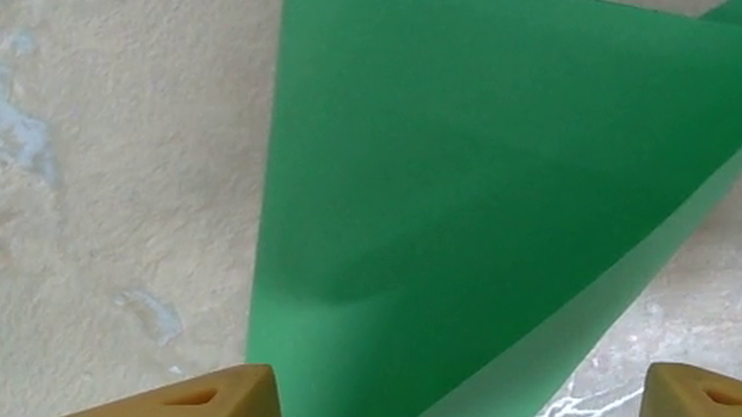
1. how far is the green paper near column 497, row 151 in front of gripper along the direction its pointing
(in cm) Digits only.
3.4
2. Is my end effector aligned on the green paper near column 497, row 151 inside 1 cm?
no
